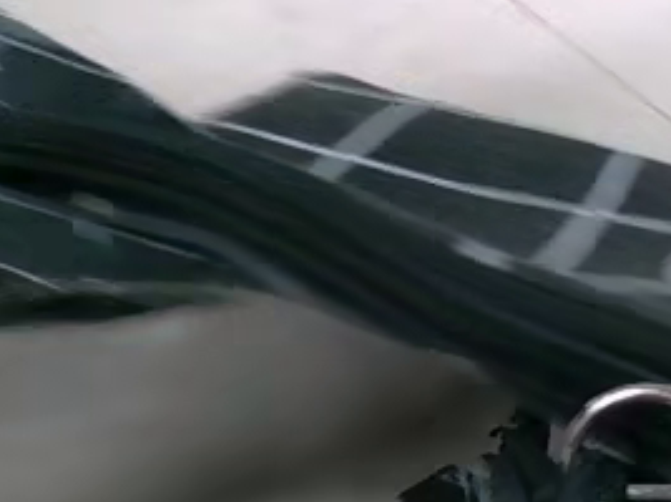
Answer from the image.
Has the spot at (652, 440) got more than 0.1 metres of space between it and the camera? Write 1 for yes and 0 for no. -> 0
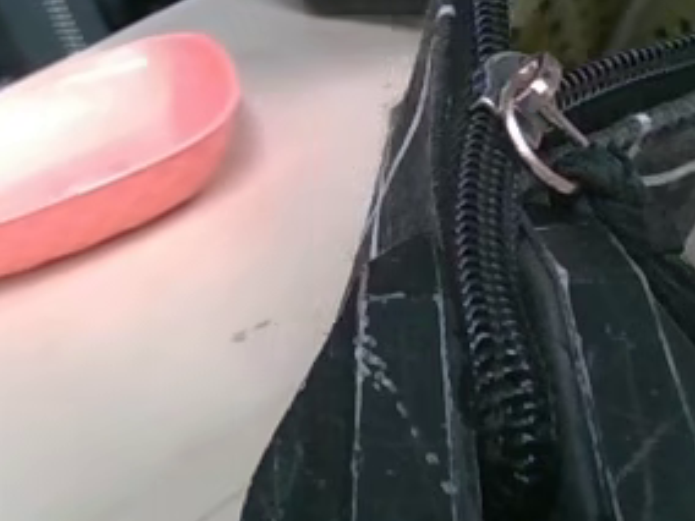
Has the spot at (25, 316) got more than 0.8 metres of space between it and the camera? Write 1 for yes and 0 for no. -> 0
